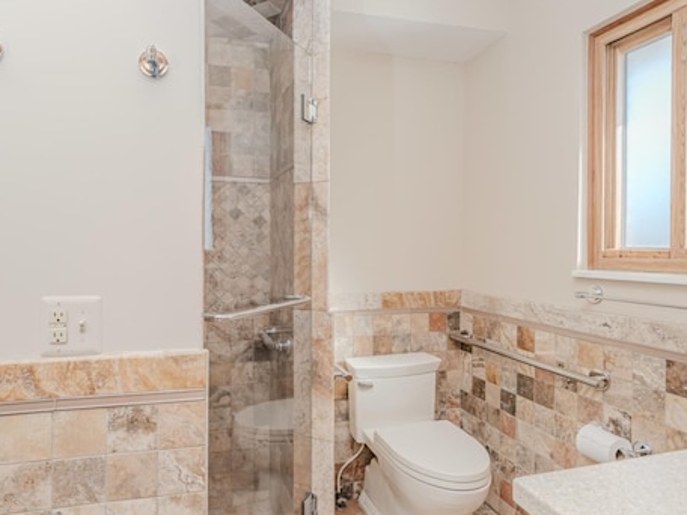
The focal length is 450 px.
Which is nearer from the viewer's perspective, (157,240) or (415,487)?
(157,240)

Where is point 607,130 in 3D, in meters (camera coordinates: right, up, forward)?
(1.03, 0.50, 1.82)

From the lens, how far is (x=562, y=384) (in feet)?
6.16

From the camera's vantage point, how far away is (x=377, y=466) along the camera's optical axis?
2.23 metres

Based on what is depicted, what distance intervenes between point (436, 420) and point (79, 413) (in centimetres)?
165

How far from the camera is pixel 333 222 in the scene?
2.37m

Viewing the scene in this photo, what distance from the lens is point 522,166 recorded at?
215 cm

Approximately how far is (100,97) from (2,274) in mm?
502

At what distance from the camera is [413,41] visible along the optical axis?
7.62 feet

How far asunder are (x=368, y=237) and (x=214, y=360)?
128 centimetres

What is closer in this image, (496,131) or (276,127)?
(276,127)

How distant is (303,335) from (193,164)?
0.77 m

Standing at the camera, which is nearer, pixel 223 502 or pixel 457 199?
pixel 223 502

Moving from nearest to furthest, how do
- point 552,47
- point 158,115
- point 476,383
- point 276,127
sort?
1. point 158,115
2. point 276,127
3. point 552,47
4. point 476,383

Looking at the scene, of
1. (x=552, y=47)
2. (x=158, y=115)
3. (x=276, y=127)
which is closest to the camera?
(x=158, y=115)

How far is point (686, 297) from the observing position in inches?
56.5

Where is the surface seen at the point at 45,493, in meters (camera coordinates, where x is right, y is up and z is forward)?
(-0.73, -0.58, 1.09)

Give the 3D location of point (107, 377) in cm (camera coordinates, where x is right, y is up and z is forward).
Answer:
(-60, -31, 113)

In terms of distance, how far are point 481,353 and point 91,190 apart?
6.38ft

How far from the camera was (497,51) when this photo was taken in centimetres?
233

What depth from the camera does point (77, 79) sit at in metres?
1.13

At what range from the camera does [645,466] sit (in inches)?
27.1

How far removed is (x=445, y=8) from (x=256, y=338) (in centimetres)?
177
